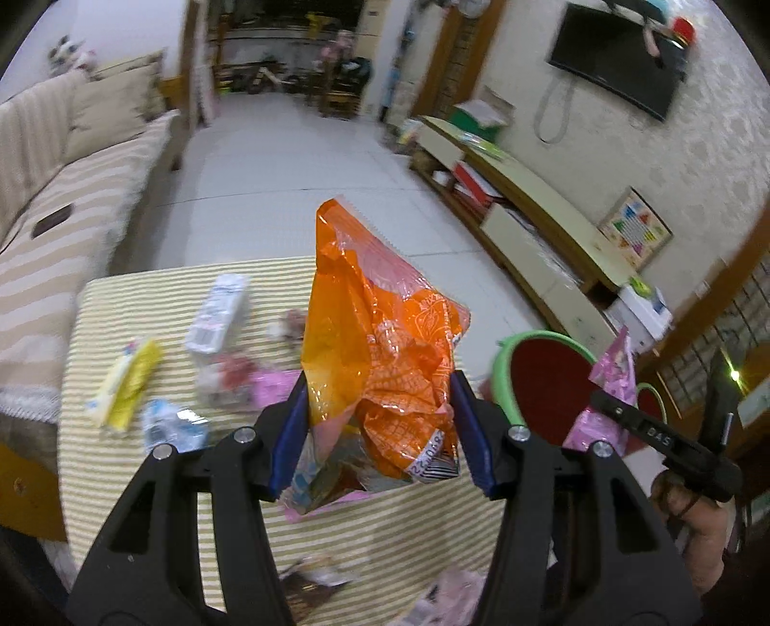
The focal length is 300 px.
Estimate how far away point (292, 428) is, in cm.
8.1
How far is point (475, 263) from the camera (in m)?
1.35
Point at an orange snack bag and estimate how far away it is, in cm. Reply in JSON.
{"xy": [380, 333], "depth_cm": 10.0}
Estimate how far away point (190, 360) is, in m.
0.28
